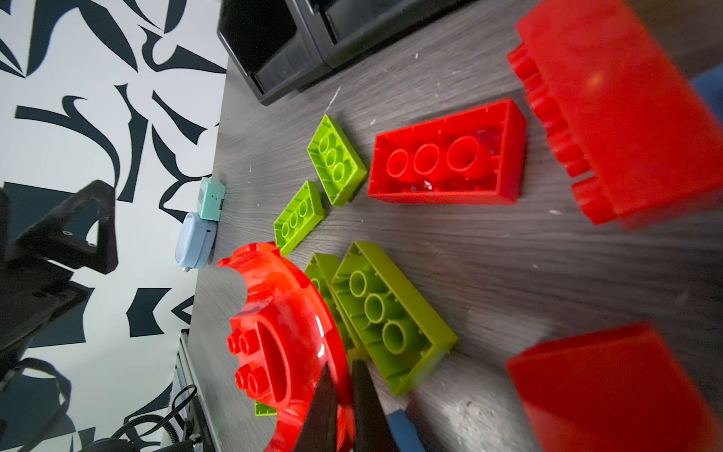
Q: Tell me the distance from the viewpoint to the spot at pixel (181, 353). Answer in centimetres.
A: about 56.1cm
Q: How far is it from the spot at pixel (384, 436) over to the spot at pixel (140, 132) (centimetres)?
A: about 67.2cm
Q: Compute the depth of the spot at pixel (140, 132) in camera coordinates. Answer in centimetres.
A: about 52.1cm
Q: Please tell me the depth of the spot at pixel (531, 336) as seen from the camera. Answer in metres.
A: about 0.092m
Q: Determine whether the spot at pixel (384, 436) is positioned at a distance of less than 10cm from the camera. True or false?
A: true
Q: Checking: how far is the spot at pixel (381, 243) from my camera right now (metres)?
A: about 0.154m
